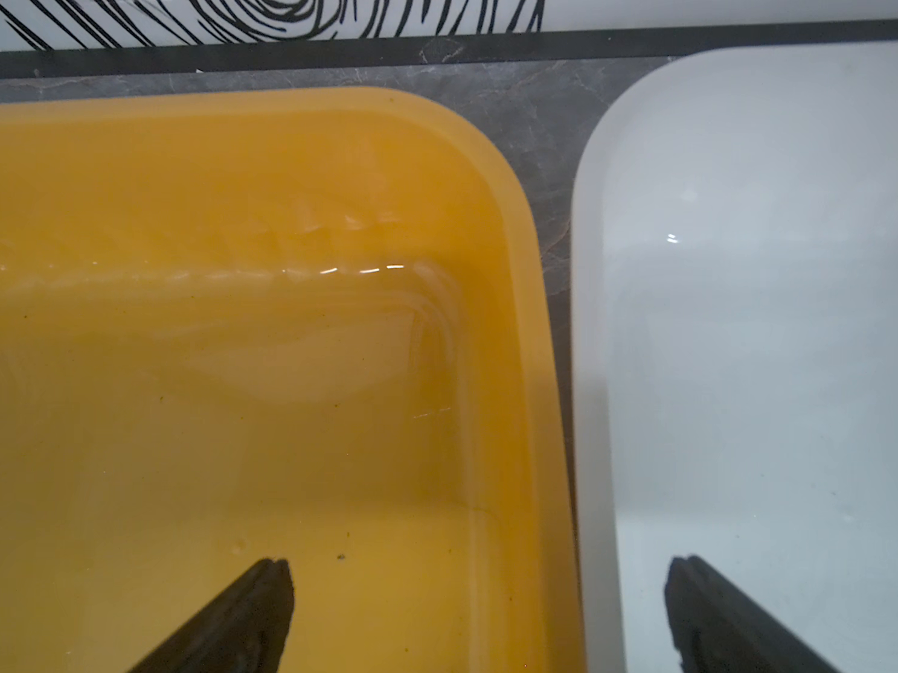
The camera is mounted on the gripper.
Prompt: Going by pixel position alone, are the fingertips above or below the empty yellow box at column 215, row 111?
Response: Below.

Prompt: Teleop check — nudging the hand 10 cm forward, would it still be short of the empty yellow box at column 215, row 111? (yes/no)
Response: No.

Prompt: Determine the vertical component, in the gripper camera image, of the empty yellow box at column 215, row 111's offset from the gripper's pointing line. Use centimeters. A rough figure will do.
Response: Up: 9 cm.

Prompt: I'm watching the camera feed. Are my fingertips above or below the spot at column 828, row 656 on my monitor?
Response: Above.

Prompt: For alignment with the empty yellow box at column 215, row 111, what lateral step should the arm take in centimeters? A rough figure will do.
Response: Left: 7 cm.

